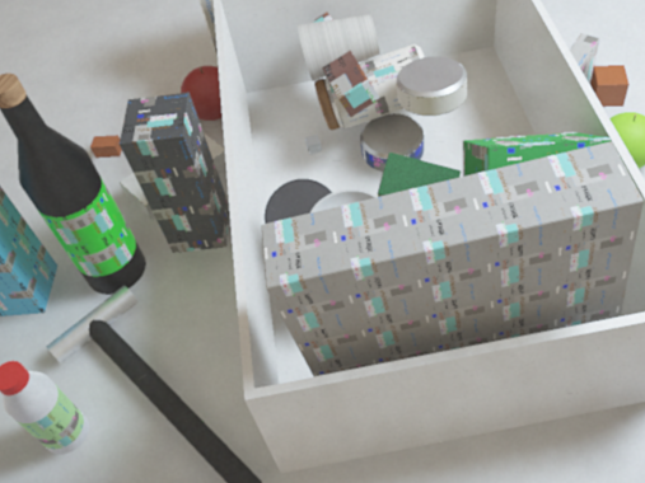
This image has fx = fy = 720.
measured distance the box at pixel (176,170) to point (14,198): 345 millimeters
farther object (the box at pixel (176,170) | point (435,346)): the box at pixel (176,170)
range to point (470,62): 1069 millimeters
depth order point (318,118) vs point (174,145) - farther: point (318,118)
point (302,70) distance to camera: 1073 millimeters
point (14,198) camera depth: 1020 millimeters
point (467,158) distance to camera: 752 millimeters
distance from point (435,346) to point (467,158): 220 millimeters
